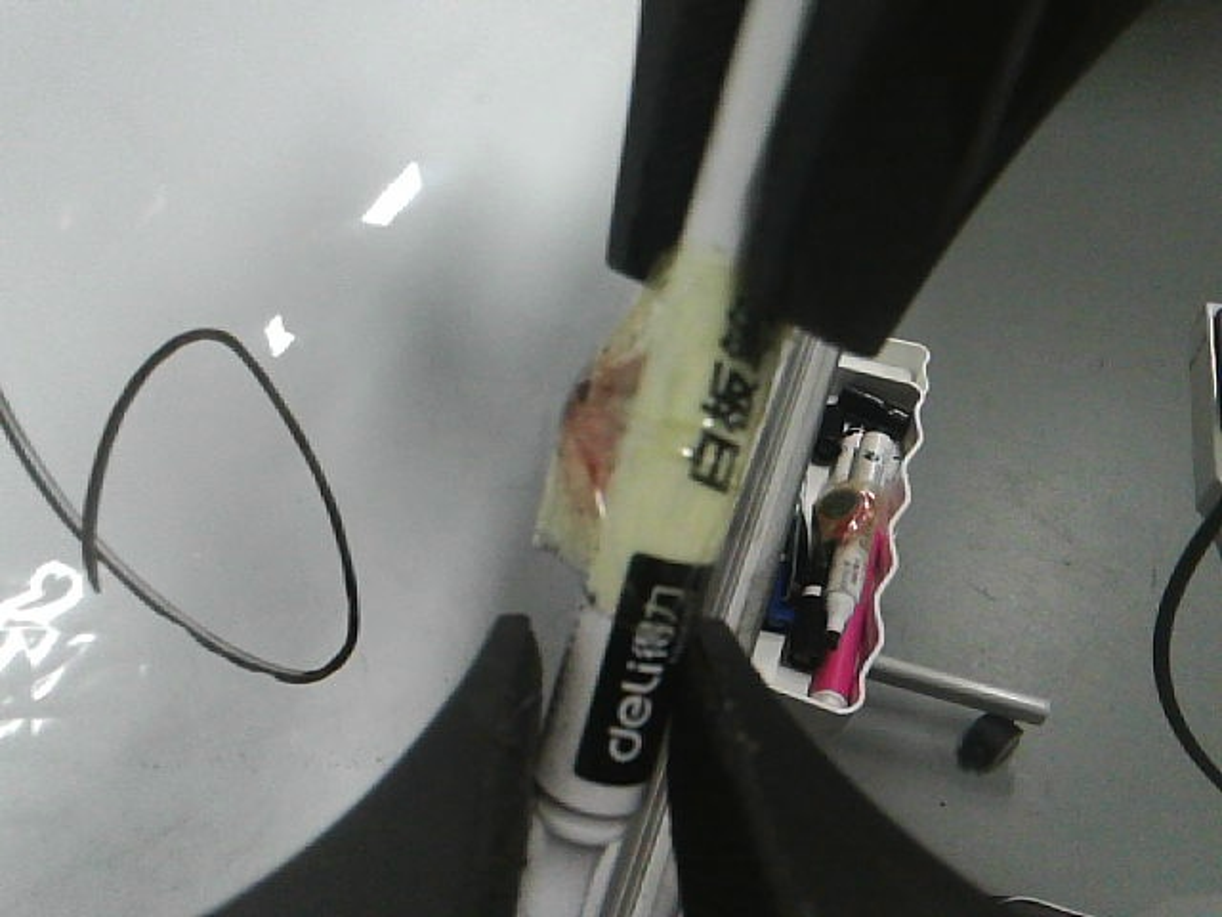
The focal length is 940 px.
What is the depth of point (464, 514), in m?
0.20
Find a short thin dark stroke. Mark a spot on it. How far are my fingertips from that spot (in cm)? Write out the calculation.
Where the fingertips would meet: pixel (608, 688), depth ≈ 11.6 cm
Short thin dark stroke: pixel (83, 524), depth ≈ 15.2 cm
Forward = object depth - fingertip depth = 15.2 - 11.6 = 3.6 cm
Right of the fingertips ≈ -8.4 cm
Down from the fingertips ≈ -1.6 cm
Straight-line distance = √(forward² + right² + down²) = √(3.6² + (-8.4)² + (-1.6)²) = 9.3 cm
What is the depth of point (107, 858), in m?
0.14
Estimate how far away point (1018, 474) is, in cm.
132.6
